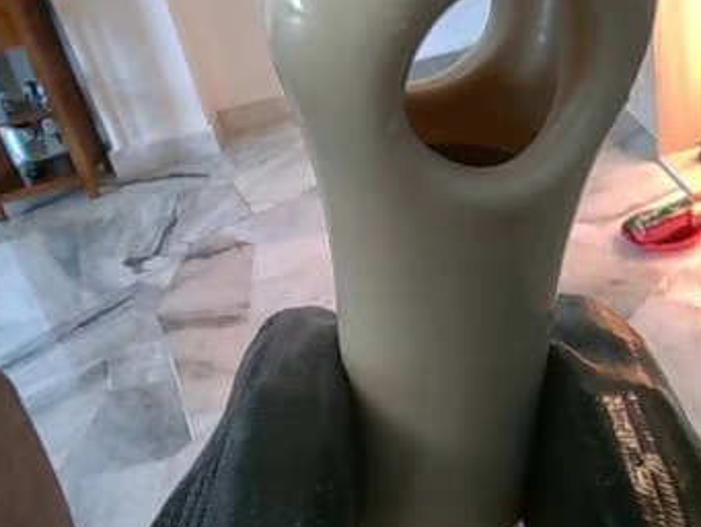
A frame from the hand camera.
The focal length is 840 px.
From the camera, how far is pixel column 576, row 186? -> 0.071 m
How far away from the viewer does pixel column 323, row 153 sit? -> 0.066 m
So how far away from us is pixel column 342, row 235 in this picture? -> 0.071 m
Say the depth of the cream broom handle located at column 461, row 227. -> 0.066 m
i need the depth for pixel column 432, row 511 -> 0.085 m
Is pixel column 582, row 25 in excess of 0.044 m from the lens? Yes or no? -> yes
